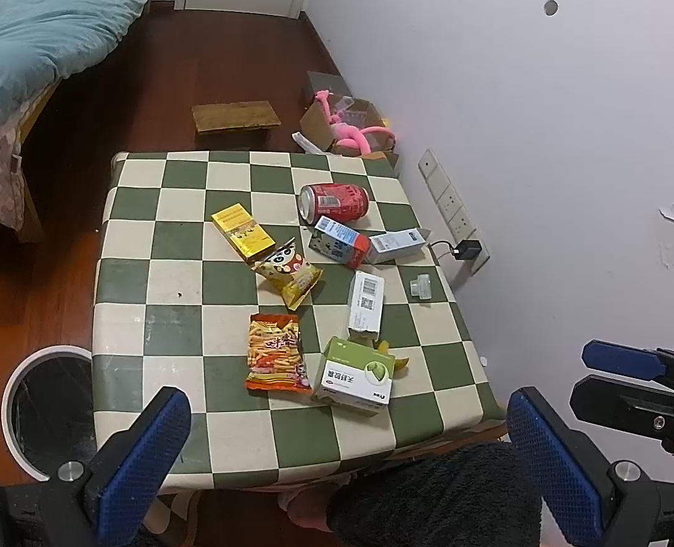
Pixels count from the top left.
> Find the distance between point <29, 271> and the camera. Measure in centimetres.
approximately 81.6 cm
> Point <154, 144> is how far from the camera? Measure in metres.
approximately 1.226 m
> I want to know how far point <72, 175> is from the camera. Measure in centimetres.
approximately 103.6 cm
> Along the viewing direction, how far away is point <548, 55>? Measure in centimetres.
approximately 68.8 cm
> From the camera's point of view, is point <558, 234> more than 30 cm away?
yes
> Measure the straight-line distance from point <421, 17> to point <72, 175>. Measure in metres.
approximately 1.312 m
